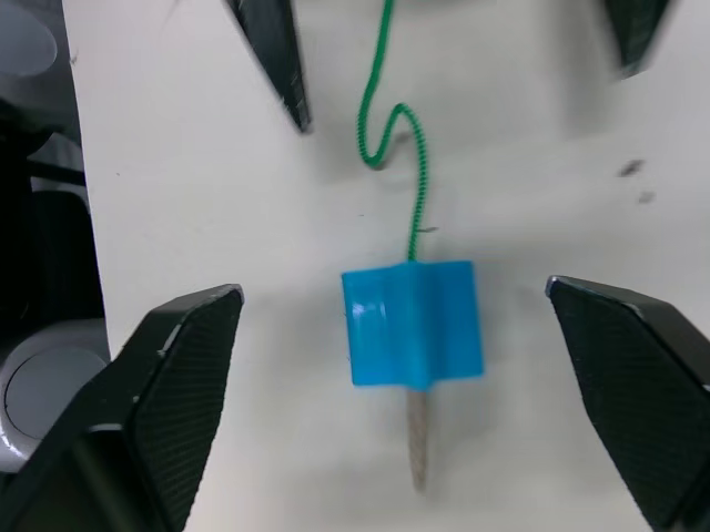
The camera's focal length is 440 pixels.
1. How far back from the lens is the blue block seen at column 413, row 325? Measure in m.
That's 0.104 meters.
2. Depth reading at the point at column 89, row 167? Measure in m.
The point at column 89, row 167 sits about 0.146 meters away.
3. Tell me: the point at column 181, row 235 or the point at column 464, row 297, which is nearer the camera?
The point at column 464, row 297 is in front.
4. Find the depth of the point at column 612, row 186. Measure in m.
Looks like 0.127 meters.
